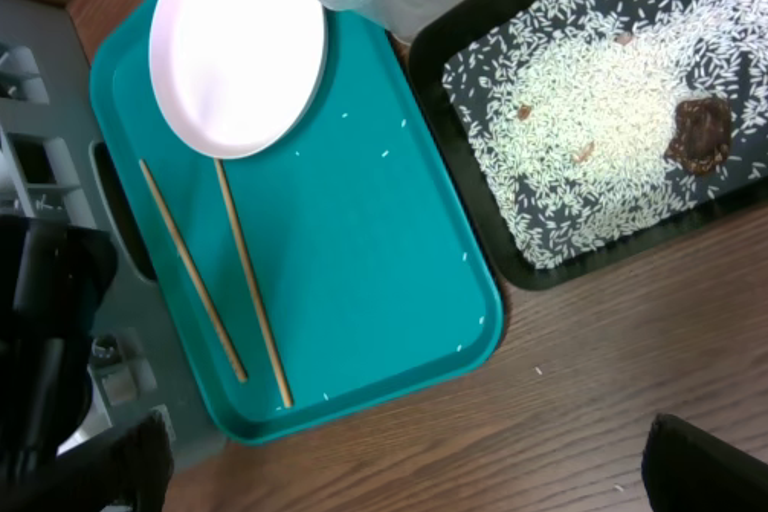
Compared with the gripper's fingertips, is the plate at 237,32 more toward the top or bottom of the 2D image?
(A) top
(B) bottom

(A)

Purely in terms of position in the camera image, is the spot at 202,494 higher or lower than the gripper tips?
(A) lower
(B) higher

(A)

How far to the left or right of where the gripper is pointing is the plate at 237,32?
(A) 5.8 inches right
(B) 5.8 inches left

(B)

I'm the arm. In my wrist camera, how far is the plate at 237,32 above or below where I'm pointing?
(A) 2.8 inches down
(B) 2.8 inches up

(B)

